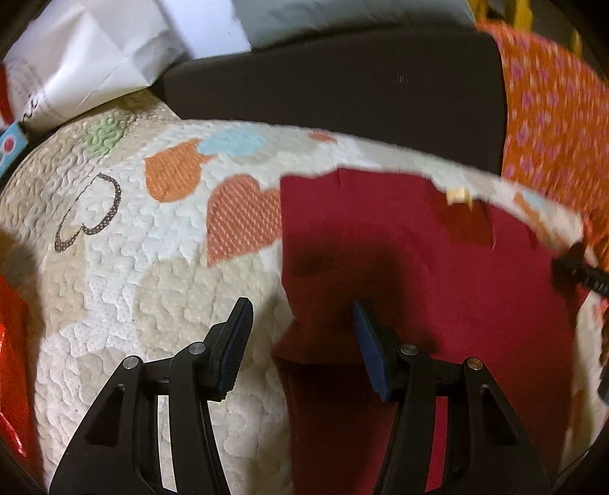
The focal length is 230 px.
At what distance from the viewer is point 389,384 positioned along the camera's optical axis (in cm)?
6.4

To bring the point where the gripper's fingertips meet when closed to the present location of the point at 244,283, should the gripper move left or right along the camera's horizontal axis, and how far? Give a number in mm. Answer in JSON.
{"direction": "left", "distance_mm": 39}

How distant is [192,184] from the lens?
21.0 centimetres

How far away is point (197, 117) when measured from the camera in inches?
13.07

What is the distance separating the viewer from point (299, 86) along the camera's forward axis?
0.905 feet

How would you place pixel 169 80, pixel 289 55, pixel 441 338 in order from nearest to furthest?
1. pixel 441 338
2. pixel 289 55
3. pixel 169 80

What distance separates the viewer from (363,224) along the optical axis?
0.607 feet

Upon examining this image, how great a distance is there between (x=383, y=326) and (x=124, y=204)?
24.9 centimetres

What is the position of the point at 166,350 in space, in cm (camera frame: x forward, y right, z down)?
(13.0, -9.2, 6.8)

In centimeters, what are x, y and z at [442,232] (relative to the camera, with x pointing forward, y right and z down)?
(19.2, 13.3, -1.7)

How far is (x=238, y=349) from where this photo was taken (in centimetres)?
9.0

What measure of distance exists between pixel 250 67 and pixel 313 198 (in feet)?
0.815

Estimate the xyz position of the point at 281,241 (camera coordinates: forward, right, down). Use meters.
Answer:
(0.182, -0.015, -0.007)

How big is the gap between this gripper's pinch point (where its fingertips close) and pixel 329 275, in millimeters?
42

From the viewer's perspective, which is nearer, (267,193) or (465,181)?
(267,193)

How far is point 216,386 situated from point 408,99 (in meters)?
0.362

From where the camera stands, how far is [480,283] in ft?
0.548

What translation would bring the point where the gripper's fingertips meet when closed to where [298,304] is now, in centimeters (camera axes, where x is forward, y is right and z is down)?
(2.4, -0.1, 0.1)

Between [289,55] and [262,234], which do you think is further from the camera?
[289,55]

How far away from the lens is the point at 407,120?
0.277m

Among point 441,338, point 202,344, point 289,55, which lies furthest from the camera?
point 289,55

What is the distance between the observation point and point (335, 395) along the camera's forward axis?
126 mm

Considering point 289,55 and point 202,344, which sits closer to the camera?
point 202,344

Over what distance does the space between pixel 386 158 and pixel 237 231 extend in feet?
0.713

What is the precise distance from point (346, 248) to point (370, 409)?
0.116 metres

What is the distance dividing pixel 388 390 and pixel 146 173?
290 mm

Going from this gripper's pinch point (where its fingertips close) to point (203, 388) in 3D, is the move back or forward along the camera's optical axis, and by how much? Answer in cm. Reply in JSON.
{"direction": "back", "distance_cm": 6.7}
